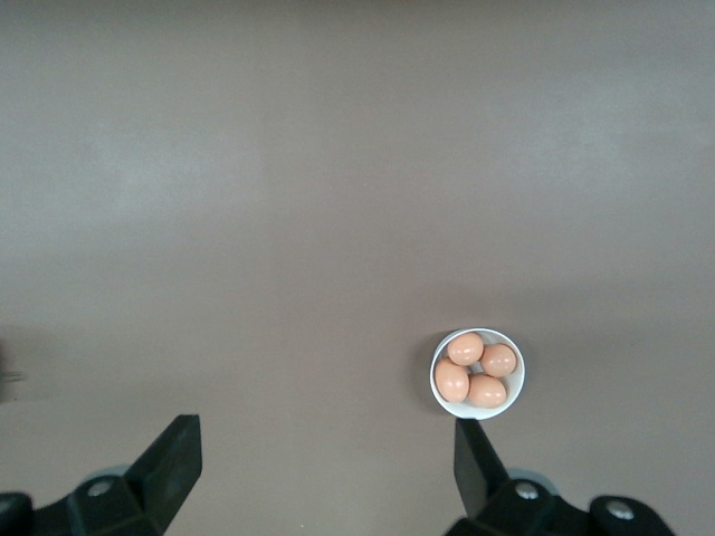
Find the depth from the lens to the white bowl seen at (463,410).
approximately 0.544 m
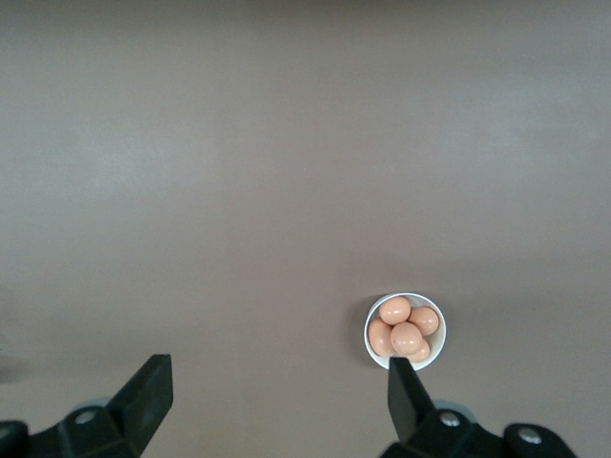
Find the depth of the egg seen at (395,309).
approximately 0.514 m
